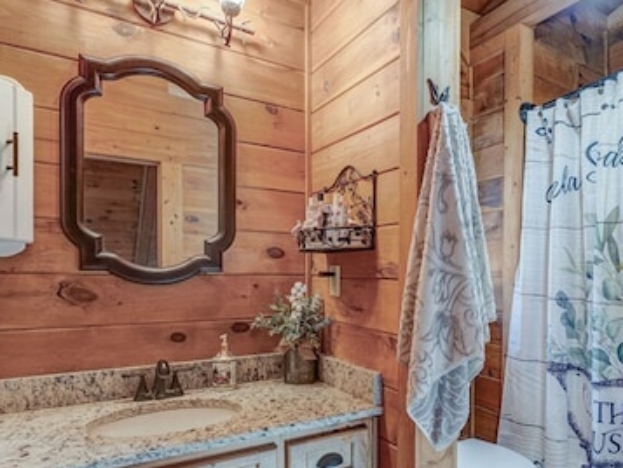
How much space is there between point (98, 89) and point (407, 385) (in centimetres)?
142

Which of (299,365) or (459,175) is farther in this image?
(299,365)

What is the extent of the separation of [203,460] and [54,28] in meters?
1.45

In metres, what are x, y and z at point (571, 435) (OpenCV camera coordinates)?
(1.14, 0.88, 1.69)

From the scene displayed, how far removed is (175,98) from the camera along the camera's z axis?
180 centimetres

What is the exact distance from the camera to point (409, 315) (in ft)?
4.05

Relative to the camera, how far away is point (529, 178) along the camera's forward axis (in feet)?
6.59

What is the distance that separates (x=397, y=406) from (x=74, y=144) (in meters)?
1.37

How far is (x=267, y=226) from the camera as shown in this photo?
74.9 inches

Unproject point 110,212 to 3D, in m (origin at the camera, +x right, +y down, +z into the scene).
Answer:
(-0.67, -0.06, 1.68)

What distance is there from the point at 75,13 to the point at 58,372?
1.20 m

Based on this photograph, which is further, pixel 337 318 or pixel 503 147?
pixel 503 147

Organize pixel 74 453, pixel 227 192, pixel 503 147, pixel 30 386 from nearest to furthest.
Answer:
1. pixel 74 453
2. pixel 30 386
3. pixel 227 192
4. pixel 503 147

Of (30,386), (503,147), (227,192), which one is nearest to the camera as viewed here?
(30,386)

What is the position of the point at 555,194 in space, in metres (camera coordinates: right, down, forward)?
(1.13, -0.18, 1.89)

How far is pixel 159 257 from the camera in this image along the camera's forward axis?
1.72m

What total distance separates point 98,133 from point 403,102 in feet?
3.44

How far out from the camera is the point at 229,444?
1.19 meters

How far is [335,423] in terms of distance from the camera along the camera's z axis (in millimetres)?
1317

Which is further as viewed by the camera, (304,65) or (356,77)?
(304,65)

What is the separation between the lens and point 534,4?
216cm

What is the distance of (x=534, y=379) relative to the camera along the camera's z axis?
1853mm

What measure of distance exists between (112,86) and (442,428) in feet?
5.20
